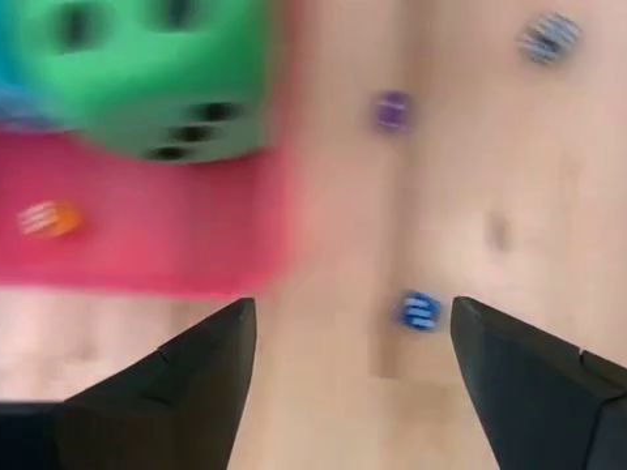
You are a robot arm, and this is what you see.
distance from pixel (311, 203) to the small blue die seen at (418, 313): 0.07 m
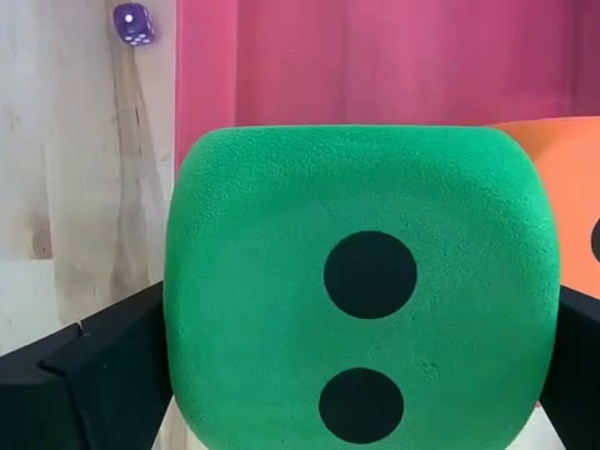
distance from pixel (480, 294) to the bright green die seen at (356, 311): 0.02 m
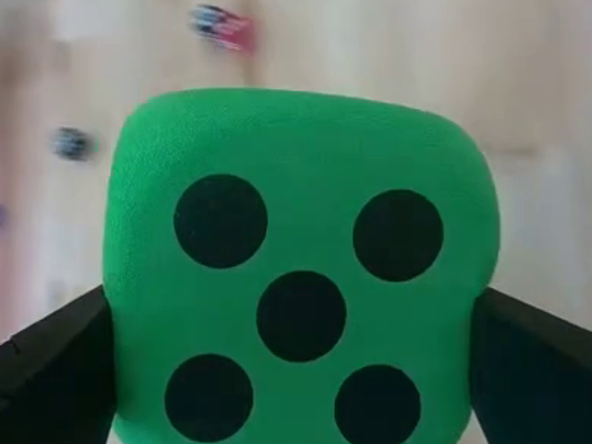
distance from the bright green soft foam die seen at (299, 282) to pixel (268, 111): 0.03 m
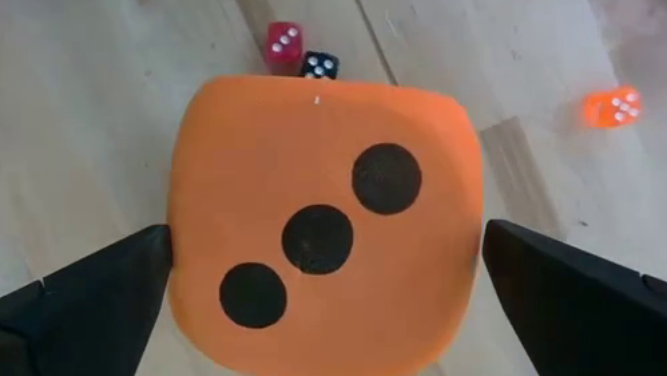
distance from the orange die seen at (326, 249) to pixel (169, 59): 0.11 m
